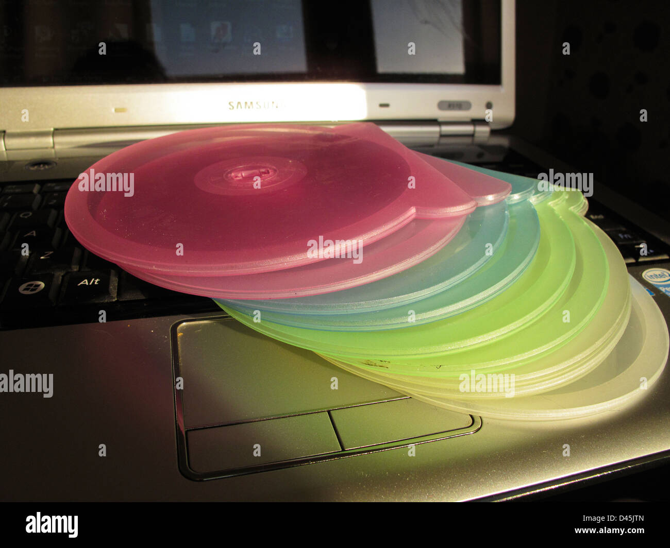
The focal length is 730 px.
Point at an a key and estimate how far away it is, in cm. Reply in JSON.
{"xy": [89, 287], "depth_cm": 21.6}
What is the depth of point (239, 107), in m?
0.308
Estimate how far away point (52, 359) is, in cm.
19.4
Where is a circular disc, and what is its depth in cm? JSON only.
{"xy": [252, 196], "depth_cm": 22.8}
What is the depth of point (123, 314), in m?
0.210
